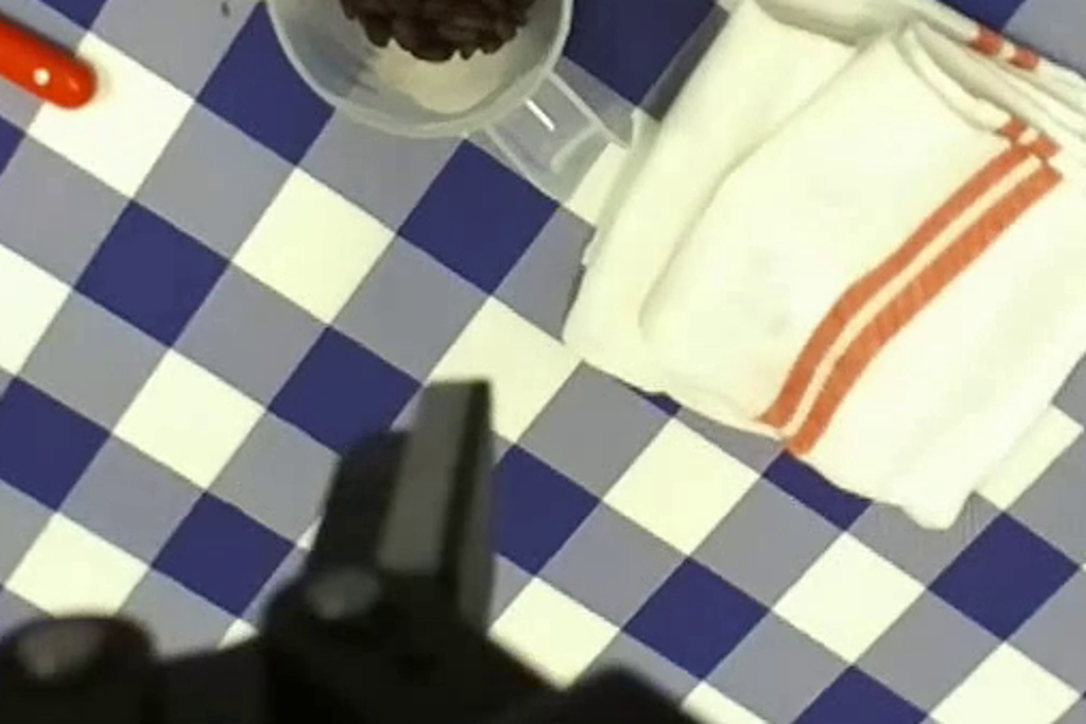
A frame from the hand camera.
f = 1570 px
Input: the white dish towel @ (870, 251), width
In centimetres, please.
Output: Probably around 16.9 cm.
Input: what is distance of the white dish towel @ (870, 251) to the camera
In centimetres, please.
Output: I'd estimate 52.3 cm.
